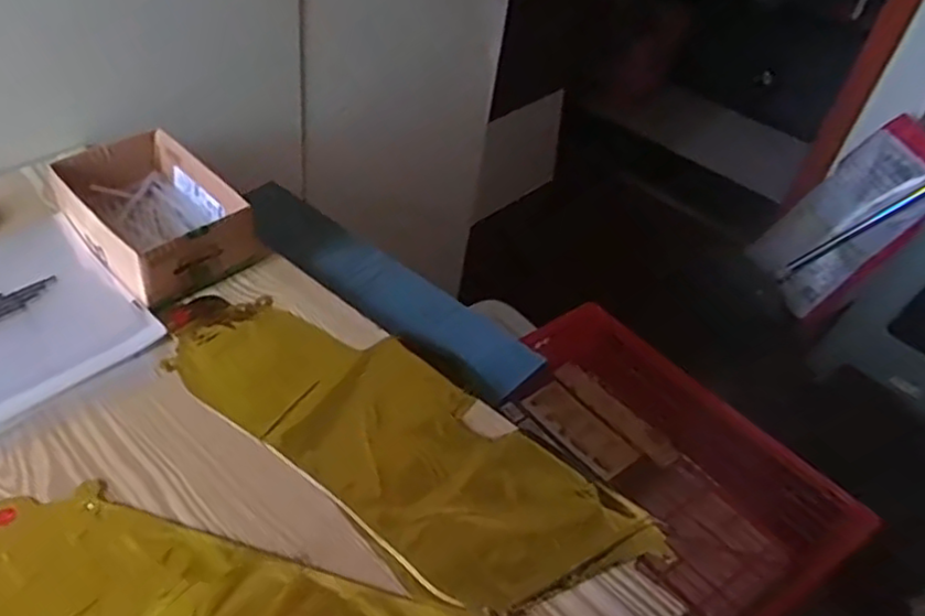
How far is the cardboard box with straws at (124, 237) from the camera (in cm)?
72.4
